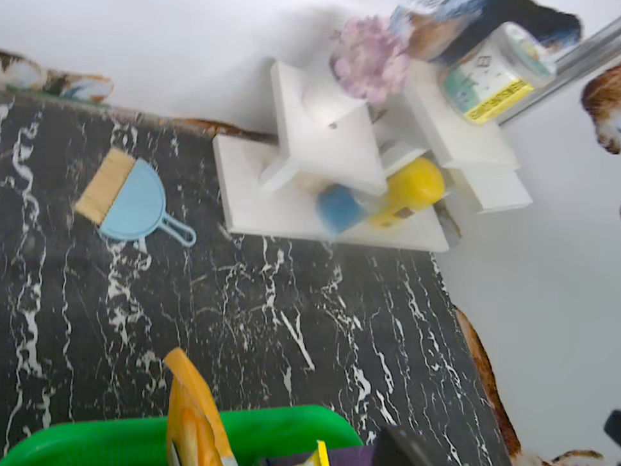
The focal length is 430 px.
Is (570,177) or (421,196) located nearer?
(421,196)

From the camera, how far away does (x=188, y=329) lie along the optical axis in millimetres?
509

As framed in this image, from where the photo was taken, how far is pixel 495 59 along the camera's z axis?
583mm

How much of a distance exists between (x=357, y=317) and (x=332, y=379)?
11.0cm

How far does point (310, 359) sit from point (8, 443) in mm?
380

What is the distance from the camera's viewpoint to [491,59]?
0.58 meters

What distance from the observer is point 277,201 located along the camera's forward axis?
0.68 m

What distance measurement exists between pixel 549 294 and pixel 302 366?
1.423ft

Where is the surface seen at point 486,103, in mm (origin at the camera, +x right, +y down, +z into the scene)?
(201, -151, 611)

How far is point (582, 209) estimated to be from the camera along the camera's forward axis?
79.7 centimetres

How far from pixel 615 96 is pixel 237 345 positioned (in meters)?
0.64

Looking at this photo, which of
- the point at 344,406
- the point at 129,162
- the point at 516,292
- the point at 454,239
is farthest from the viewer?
the point at 454,239

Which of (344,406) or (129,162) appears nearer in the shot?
(129,162)

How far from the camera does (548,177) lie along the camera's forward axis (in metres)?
0.83

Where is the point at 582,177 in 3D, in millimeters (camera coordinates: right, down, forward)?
(382, -82, 796)

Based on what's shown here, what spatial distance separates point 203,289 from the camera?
544 mm

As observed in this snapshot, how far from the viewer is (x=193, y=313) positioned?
52.2 cm

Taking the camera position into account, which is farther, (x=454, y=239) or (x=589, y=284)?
(x=454, y=239)

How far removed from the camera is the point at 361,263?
762mm

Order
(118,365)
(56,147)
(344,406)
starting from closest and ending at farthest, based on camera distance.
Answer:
1. (118,365)
2. (56,147)
3. (344,406)

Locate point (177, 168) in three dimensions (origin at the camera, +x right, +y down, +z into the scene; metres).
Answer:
(-0.192, -0.086, 0.591)

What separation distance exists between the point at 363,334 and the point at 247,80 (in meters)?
0.39

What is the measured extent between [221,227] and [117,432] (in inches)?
12.61
